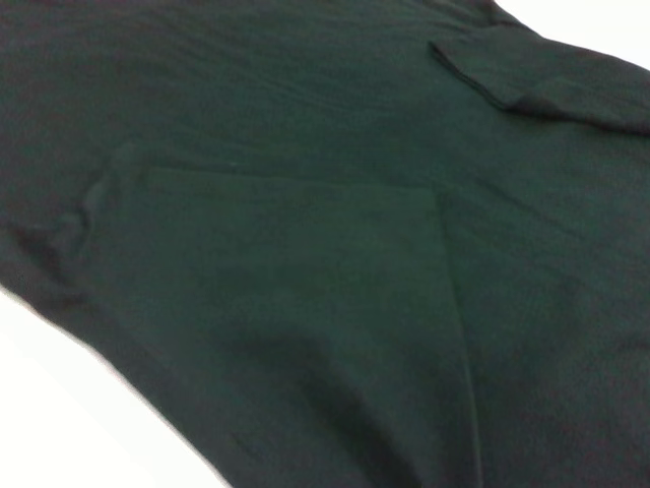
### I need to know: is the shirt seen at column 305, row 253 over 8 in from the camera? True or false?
True.

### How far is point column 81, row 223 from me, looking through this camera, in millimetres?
Approx. 304 mm.

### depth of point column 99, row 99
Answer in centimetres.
Approx. 39.1 cm.

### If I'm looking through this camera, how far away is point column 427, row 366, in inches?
Approx. 10.1 in.

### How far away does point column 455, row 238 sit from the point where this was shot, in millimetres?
Approx. 322 mm.

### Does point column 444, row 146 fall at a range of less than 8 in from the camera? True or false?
False.

